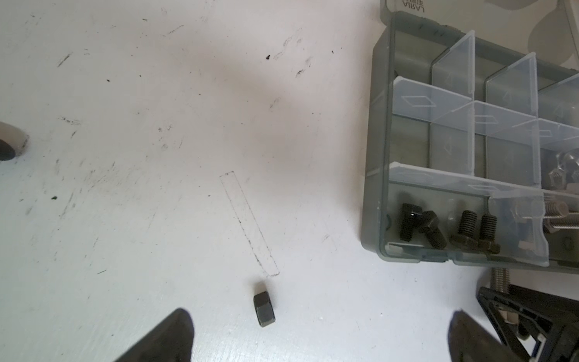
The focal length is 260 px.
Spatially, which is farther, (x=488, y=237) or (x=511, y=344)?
(x=488, y=237)

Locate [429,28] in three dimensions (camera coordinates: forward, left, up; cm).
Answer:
(22.5, -13.0, 13.2)

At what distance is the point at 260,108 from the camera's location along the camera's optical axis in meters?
0.237

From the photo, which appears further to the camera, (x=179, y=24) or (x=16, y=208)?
(x=179, y=24)

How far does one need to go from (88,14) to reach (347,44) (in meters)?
0.221

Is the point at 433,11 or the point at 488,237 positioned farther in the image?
the point at 433,11

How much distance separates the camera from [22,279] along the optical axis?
0.649 feet

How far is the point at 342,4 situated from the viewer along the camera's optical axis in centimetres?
26.5

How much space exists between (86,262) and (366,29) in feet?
1.016

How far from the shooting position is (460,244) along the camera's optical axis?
0.234 metres

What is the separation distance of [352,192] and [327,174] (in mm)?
29

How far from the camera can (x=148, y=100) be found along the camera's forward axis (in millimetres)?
224

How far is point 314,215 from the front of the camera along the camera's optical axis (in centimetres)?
23.1

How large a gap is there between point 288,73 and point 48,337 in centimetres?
25.5

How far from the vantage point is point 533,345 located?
0.215 m

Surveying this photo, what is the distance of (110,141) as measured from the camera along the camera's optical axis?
0.709 ft

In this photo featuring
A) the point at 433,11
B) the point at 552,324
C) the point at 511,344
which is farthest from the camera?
the point at 433,11

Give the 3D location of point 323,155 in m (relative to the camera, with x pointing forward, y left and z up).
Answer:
(0.240, -0.033, 0.023)

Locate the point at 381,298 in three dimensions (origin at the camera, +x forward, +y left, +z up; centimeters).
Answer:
(23.0, -8.5, -10.1)

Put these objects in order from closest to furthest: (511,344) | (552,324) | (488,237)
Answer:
1. (552,324)
2. (511,344)
3. (488,237)

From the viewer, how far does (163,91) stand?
22.7 cm

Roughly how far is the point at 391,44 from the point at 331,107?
7.2cm

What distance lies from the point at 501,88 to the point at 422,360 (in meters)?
0.274
